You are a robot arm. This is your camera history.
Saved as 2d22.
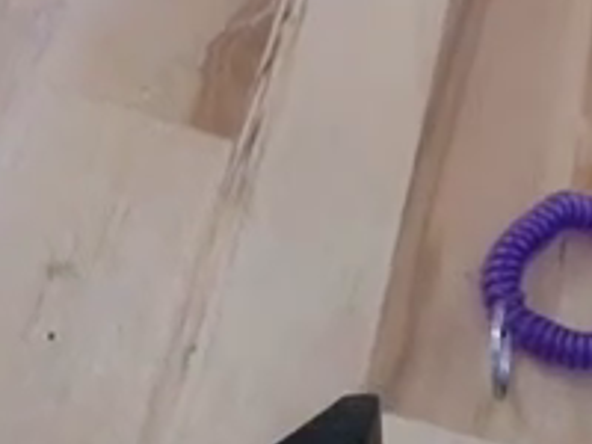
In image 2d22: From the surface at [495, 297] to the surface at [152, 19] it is 11.0 cm.
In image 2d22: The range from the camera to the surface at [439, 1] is 27.3 cm.
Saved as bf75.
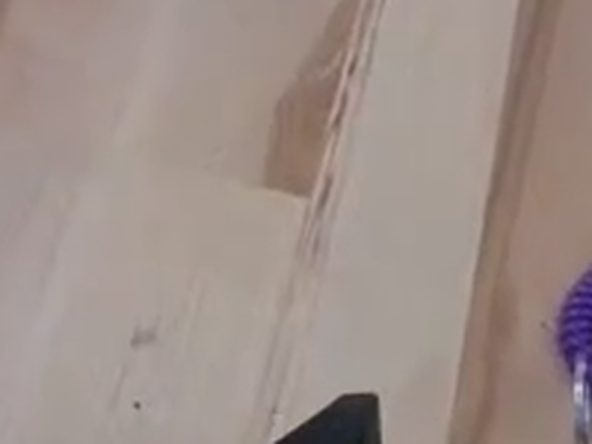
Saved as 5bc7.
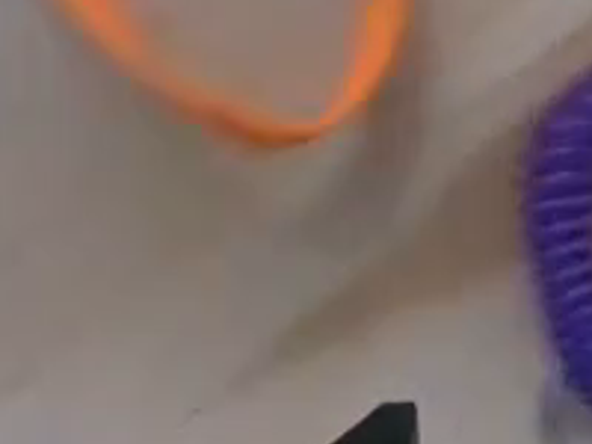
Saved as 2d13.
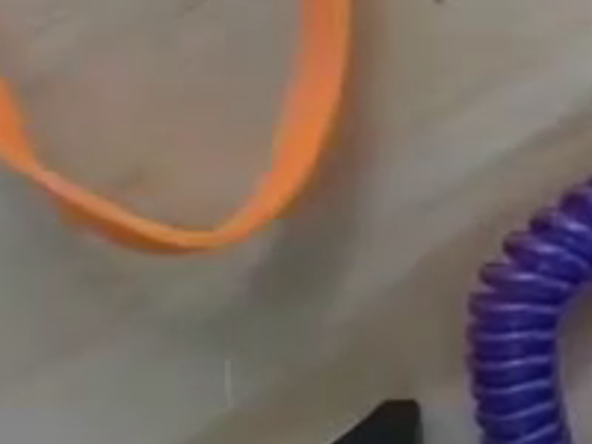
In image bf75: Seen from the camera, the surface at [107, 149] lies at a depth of 23.8 cm.
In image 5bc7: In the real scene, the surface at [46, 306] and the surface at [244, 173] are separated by 2.9 cm, point to point.
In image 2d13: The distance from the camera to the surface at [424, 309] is 9.9 cm.
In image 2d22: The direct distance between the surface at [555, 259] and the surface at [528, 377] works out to 3.4 cm.
